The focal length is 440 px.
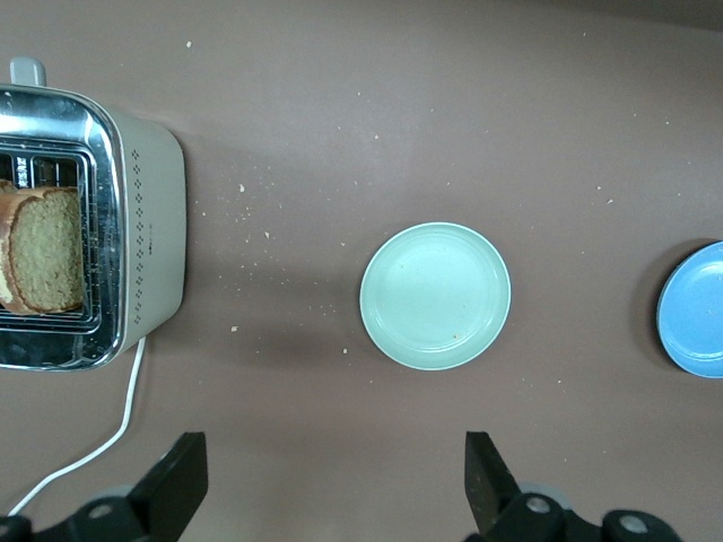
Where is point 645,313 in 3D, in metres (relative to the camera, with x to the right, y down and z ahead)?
(0.397, 0.053, 0.615)

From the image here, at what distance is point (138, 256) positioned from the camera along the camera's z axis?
0.413 meters

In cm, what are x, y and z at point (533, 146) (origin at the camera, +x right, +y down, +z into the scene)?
(21.7, -16.7, 56.2)

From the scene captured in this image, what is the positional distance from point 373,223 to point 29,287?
0.364 m

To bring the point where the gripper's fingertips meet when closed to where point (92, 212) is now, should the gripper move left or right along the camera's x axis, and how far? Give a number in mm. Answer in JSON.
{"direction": "left", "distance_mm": 224}

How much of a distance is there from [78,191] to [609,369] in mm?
683

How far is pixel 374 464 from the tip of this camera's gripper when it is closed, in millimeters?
515

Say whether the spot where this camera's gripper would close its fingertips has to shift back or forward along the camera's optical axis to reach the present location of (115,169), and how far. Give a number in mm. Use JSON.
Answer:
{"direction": "forward", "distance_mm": 206}

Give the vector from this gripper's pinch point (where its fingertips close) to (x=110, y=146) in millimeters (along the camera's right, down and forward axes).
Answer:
(-204, -171, 201)

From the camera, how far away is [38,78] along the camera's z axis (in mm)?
395

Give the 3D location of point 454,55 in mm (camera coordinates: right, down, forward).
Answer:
(110, -271, 536)

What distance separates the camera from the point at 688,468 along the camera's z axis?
26.28 inches

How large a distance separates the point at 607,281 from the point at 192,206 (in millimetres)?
563

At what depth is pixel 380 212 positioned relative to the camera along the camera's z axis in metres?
0.566

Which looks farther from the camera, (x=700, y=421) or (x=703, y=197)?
(x=700, y=421)

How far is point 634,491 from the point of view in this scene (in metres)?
0.670

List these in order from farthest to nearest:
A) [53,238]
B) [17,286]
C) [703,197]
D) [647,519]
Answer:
[703,197]
[53,238]
[17,286]
[647,519]

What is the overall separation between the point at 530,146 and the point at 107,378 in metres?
0.637

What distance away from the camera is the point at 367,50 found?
1.734ft

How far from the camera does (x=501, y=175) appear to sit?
1.858 feet

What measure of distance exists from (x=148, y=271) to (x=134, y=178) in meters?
0.094

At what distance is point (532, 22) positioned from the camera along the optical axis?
533 mm

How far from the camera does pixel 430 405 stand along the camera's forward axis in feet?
2.038

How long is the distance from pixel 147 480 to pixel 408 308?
48.3 centimetres

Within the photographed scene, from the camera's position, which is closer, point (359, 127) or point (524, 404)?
point (359, 127)

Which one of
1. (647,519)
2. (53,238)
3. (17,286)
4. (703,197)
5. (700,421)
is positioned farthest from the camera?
(700,421)

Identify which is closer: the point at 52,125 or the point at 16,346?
the point at 52,125
